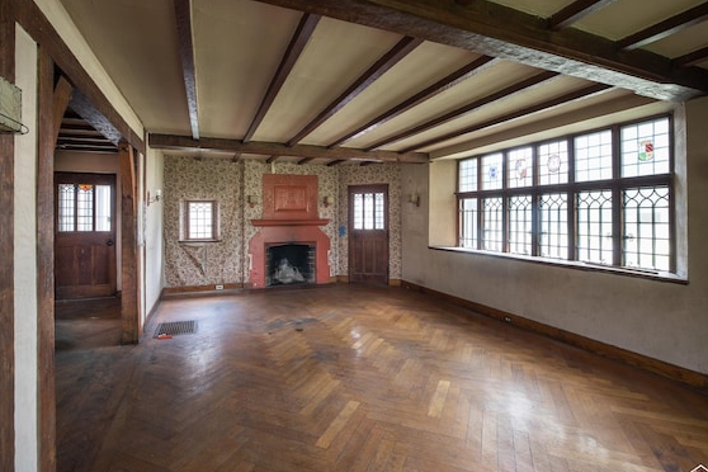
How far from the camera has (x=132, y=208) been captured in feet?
12.0

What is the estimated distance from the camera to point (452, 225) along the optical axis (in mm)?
6276

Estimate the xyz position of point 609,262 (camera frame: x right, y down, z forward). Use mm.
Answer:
(2942, 289, 3964)

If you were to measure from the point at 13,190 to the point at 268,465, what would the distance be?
74.1 inches

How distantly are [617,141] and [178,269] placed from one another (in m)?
6.99

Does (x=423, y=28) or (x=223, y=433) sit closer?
(x=423, y=28)

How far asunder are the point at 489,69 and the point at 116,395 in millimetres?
4002

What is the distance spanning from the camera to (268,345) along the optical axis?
381 cm

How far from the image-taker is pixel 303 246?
24.3 feet

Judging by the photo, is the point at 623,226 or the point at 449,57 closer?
the point at 449,57

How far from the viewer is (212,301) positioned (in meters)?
5.85

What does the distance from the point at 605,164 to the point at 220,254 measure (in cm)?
631

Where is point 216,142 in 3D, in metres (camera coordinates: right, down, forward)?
(-2.04, -1.39, 4.87)

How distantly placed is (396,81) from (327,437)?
280 centimetres

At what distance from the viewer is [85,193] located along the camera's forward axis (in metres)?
5.87

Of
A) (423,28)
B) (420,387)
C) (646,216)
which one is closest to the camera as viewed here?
(423,28)

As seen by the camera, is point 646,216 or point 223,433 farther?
point 646,216

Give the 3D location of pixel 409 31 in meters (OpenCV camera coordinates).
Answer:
(0.30, -1.13, 1.81)

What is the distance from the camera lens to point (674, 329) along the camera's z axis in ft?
10.2

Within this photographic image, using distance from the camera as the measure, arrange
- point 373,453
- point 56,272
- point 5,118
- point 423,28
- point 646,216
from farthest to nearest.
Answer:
point 56,272, point 646,216, point 373,453, point 423,28, point 5,118

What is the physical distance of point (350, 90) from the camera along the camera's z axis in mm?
2976

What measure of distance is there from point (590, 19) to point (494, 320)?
382 cm

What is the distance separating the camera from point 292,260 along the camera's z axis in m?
7.43
